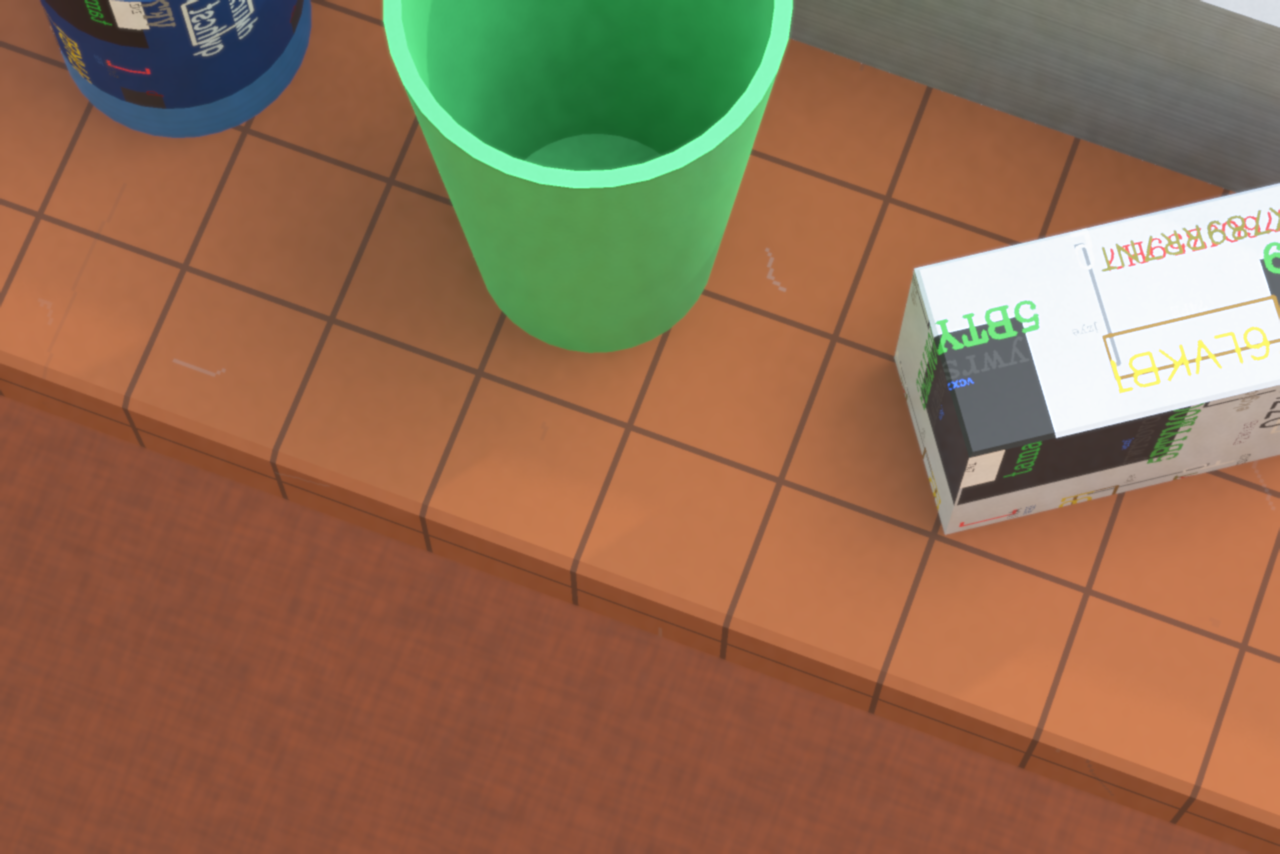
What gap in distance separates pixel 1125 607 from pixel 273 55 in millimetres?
198

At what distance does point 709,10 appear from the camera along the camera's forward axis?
0.60 metres

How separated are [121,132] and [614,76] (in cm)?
10.3

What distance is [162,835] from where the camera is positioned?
1.51m

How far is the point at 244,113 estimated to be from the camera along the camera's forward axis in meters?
0.67

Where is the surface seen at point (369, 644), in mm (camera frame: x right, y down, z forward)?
(-124, 100, 1541)

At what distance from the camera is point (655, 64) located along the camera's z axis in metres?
0.64

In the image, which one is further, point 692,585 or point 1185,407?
point 692,585

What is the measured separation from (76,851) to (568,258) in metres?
0.98

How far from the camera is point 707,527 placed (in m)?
0.65

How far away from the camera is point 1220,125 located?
643 mm

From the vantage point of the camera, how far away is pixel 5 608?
5.072 feet

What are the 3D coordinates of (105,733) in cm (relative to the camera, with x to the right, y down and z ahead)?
(-24.4, 14.0, 152.8)

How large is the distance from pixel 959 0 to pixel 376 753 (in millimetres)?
937

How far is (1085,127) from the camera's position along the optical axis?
0.67 m

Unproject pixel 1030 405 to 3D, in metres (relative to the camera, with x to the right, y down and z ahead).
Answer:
(0.070, -0.004, 0.601)

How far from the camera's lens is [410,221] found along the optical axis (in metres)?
0.67

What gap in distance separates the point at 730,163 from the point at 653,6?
57mm

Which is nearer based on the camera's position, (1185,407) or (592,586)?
(1185,407)

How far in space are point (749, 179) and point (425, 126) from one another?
121 mm
